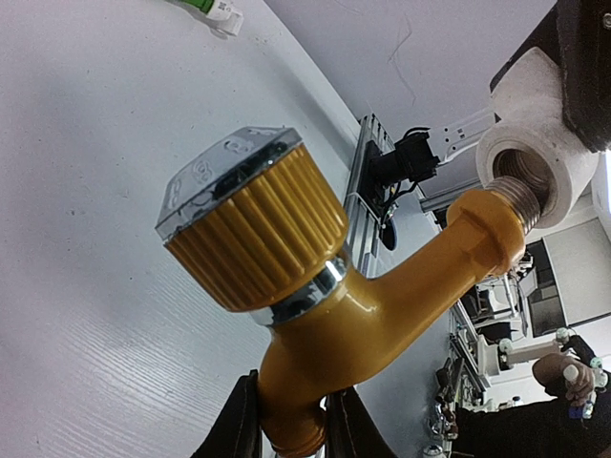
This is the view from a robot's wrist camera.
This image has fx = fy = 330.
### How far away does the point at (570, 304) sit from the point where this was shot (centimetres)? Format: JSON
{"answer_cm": 369.7}

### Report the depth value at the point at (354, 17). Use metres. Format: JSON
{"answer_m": 0.589}

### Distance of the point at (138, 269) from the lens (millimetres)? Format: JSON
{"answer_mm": 241}

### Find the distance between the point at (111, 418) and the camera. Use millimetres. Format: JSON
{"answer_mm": 179}

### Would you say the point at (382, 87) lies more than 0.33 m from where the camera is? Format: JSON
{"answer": true}

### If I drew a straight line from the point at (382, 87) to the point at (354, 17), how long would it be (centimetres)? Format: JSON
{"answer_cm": 17.5}

